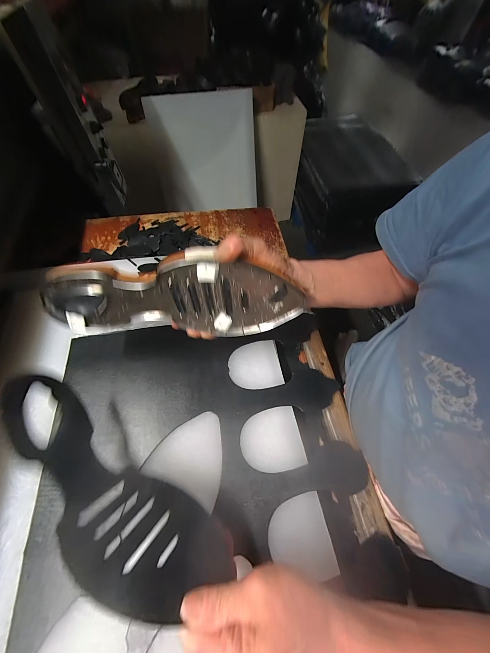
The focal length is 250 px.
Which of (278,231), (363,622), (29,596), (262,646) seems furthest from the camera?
(278,231)

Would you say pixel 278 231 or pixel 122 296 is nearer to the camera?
pixel 122 296

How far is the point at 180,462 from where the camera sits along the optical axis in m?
0.333

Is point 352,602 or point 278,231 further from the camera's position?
point 278,231

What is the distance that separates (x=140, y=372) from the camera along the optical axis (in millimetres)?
389

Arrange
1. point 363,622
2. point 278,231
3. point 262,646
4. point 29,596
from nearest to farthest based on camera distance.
1. point 262,646
2. point 363,622
3. point 29,596
4. point 278,231

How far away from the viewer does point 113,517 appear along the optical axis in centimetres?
24.9

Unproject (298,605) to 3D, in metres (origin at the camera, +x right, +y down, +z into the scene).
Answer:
(0.042, 0.216, 0.210)

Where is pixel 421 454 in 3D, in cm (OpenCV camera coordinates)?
(16.6, 12.0, 24.3)

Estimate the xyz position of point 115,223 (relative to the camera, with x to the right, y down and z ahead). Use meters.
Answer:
(-0.310, -0.249, 0.603)

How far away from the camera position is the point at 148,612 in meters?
0.206

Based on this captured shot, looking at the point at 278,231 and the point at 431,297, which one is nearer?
the point at 431,297

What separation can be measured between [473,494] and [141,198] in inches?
64.94

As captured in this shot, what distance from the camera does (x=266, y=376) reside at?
39.2 cm

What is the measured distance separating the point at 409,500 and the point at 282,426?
15.8 cm

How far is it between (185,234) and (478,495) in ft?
1.966

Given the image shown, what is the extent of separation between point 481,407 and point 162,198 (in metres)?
1.650

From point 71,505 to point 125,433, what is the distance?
4.31 inches

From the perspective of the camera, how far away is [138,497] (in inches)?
10.53

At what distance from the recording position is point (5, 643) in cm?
26.7

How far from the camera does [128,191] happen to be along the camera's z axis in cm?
133.0

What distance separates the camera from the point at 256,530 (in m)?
0.303

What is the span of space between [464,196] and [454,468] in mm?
232
